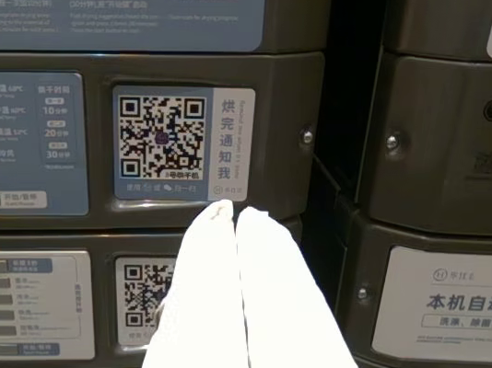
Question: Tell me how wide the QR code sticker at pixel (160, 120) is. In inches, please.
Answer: 2.5 inches.

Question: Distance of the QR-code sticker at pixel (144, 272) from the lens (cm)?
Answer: 49.0 centimetres.

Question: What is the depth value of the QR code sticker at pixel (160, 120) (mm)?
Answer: 432 millimetres.

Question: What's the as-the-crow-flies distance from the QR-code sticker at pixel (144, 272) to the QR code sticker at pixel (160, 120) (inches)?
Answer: 4.9 inches.

